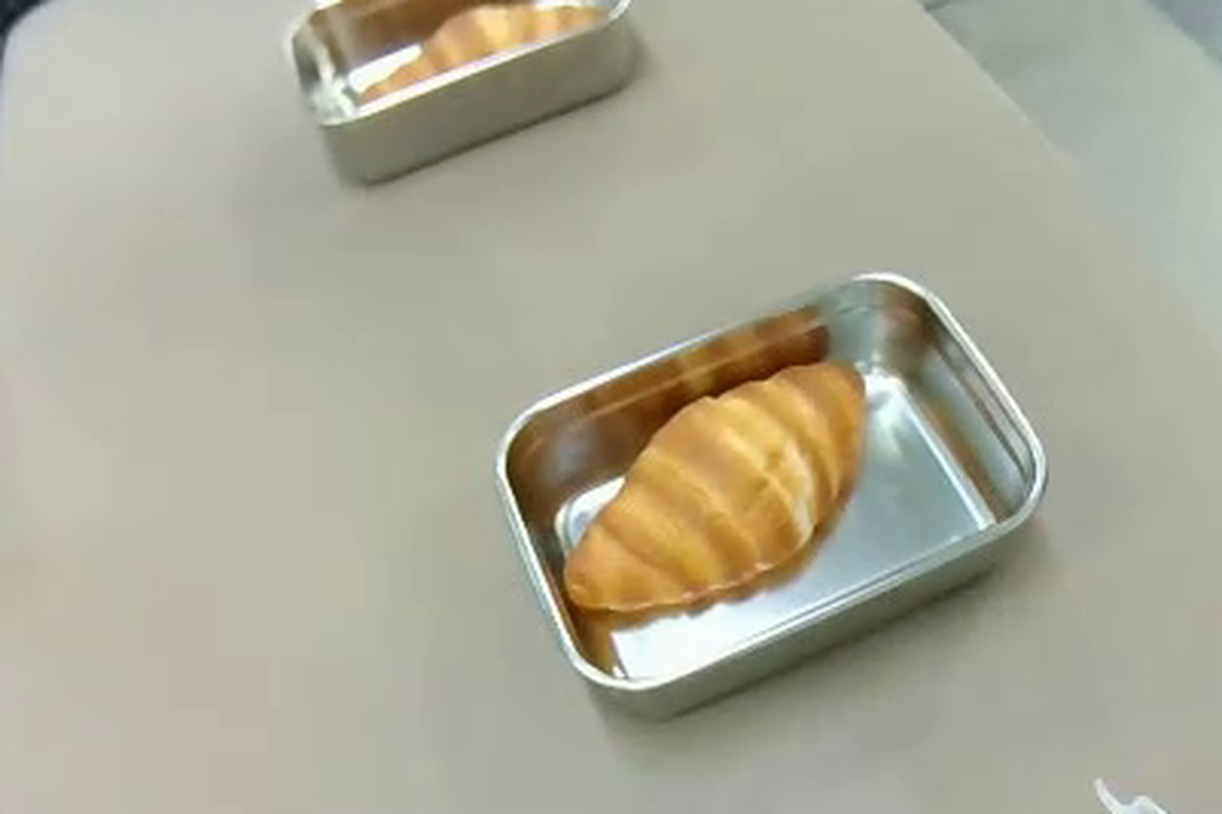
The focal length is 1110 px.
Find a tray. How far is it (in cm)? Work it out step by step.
Location: (952, 464)
Opposite edges: (707, 337), (841, 638)
Apparent span = √((841 - 707)² + (638 - 337)²) = 329 px
True span ≈ 12.7 cm
Distance from the camera = focal length × true span / apparent span = 1110 × 12.7 / 329 = 42.8 cm
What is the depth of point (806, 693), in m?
0.410
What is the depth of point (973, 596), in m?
0.418
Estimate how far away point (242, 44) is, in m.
0.667
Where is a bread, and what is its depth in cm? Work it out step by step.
Location: (742, 480)
Opposite edges: (576, 544), (860, 444)
Apparent span = √((860 - 576)² + (544 - 444)²) = 301 px
True span ≈ 11.9 cm
Distance from the camera = focal length × true span / apparent span = 1110 × 11.9 / 301 = 43.9 cm
